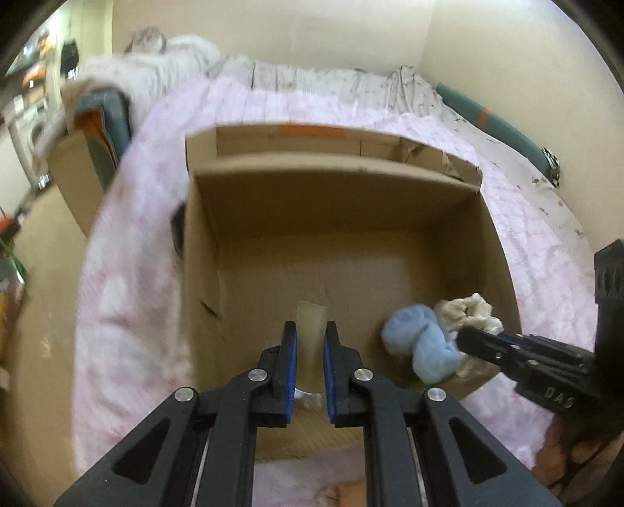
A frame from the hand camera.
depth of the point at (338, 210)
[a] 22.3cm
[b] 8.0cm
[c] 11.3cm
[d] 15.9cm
a
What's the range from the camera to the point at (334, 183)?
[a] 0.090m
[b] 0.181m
b
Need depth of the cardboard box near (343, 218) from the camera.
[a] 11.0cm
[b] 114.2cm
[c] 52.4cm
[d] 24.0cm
d
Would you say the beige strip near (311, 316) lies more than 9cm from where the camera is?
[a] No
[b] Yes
b
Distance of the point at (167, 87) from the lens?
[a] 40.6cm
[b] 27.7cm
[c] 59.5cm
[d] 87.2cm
a
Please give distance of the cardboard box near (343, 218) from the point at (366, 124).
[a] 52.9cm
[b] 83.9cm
a
